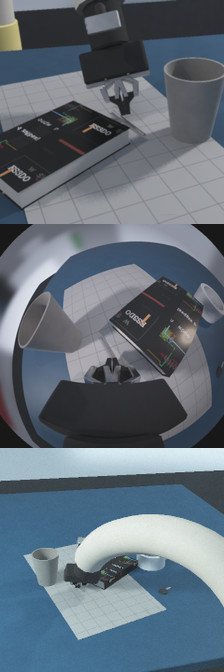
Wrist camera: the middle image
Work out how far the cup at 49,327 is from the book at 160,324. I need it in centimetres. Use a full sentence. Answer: The cup at 49,327 and the book at 160,324 sit about 14.3cm from each other.
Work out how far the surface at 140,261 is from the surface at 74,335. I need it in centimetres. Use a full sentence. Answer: The surface at 140,261 and the surface at 74,335 sit about 34.8cm from each other.
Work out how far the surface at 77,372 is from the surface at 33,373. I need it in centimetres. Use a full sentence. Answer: The surface at 77,372 and the surface at 33,373 sit about 17.4cm from each other.
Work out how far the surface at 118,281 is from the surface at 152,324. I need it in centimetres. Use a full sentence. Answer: The surface at 118,281 and the surface at 152,324 sit about 15.8cm from each other.
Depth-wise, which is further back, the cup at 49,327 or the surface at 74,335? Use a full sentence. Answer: Between the cup at 49,327 and the surface at 74,335, the greater distance from the camera belongs to the surface at 74,335.
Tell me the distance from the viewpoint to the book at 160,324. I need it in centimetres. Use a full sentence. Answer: The z-distance from the camera to the book at 160,324 is 11.0cm.
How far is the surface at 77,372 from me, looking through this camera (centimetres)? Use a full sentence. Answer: The surface at 77,372 appears at a camera distance of 13.6cm.
